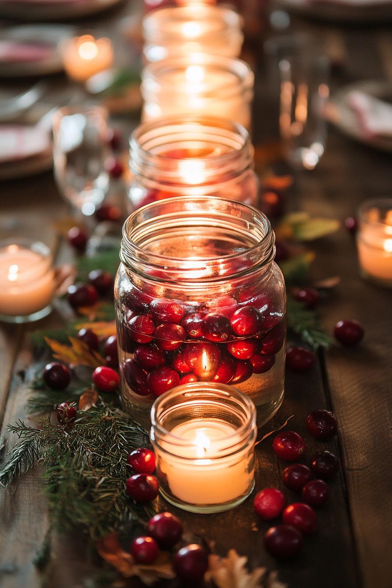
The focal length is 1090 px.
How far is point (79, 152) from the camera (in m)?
0.872
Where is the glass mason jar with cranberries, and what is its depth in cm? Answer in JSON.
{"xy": [199, 303], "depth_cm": 59.7}
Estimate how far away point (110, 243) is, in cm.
85.3
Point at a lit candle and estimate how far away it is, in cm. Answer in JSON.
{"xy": [86, 56], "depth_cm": 115.5}
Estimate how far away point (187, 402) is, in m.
0.595
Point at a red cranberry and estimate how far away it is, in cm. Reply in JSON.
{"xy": [191, 563], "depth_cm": 53.4}
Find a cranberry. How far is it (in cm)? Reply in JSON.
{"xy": [283, 541], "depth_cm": 54.6}
